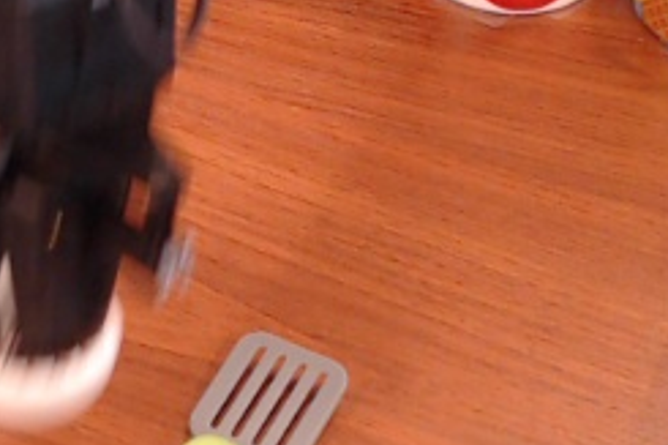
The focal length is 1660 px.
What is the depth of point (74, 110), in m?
0.377
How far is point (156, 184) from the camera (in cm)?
35.3
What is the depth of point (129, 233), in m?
0.369
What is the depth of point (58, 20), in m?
0.361
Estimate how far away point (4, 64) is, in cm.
36.7
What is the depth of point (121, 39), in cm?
37.8
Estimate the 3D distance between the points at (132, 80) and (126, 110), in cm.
1.3
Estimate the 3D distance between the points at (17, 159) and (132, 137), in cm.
3.8
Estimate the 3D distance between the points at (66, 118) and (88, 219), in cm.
2.4
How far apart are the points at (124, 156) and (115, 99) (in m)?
0.024
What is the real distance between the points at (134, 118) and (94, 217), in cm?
2.4
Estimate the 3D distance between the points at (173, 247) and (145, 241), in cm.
0.6
